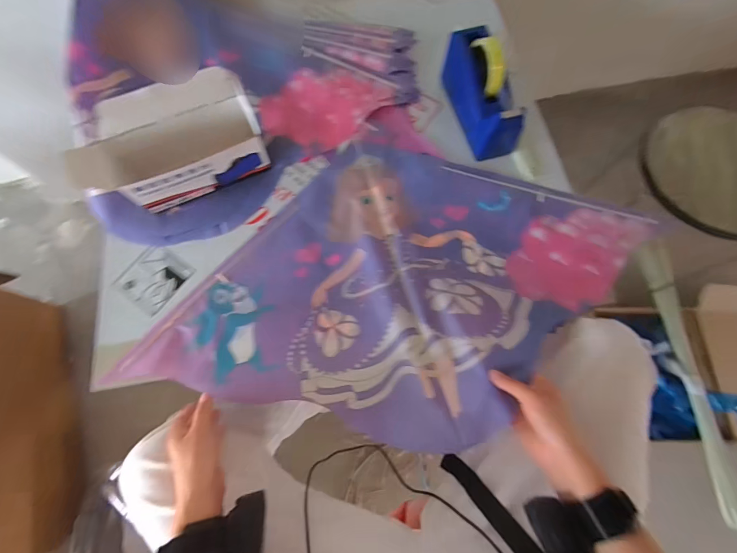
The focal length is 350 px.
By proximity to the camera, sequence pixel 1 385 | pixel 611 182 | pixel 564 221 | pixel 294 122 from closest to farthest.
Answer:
1. pixel 564 221
2. pixel 294 122
3. pixel 1 385
4. pixel 611 182

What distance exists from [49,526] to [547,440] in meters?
1.010

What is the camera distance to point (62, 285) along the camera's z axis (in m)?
1.059

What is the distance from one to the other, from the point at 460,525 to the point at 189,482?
31.1 cm

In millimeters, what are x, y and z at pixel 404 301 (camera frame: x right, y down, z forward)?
(54, 37, 516)

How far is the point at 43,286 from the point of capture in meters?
1.022

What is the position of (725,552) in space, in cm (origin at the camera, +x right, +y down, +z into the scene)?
(80.6, 62.1, 78.0)

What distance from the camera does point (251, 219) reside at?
0.586 meters

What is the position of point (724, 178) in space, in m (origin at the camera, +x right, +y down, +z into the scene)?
(0.700, -0.192, 0.681)

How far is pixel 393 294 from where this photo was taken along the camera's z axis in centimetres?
52.3

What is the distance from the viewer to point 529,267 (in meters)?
0.554

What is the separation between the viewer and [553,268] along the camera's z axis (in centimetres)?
55.4

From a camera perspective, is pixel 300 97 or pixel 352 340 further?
pixel 300 97

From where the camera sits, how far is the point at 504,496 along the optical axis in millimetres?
427

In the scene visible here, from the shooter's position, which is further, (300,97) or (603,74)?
(603,74)

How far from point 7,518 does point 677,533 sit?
1.490 m

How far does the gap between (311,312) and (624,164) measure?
1.044 meters

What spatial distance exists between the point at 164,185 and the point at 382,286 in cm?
35.8

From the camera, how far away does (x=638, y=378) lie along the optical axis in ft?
1.473

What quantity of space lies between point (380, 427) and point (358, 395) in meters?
0.051

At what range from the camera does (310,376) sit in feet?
1.629

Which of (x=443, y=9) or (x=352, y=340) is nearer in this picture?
(x=352, y=340)

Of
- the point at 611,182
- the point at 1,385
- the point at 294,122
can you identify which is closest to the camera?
the point at 294,122
